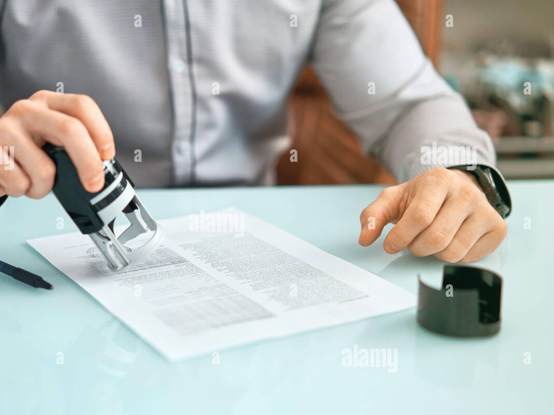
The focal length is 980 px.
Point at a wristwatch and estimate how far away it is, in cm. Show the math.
Location: (491, 187)
Edges: (468, 165), (511, 210)
Size in the image = √((511 − 468)² + (210 − 165)²) = 62 px
Actual size ≈ 6.3 cm
Depth = focal length × actual size / size in the image = 980 × 6.3 / 62 = 99.6 cm
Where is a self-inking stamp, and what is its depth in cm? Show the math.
Location: (106, 211)
Edges: (45, 145), (147, 256)
Size in the image = √((147 − 45)² + (256 − 145)²) = 151 px
Actual size ≈ 12.7 cm
Depth = focal length × actual size / size in the image = 980 × 12.7 / 151 = 82.4 cm
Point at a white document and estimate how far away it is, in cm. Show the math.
Location: (225, 284)
Edges: (28, 240), (414, 298)
Size in the image = √((414 − 28)² + (298 − 240)²) = 390 px
Actual size ≈ 33.7 cm
Depth = focal length × actual size / size in the image = 980 × 33.7 / 390 = 84.7 cm
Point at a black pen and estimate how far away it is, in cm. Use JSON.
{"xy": [2, 267], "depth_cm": 88.3}
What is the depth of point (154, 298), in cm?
82.3
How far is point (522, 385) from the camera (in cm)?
72.1
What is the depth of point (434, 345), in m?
0.766
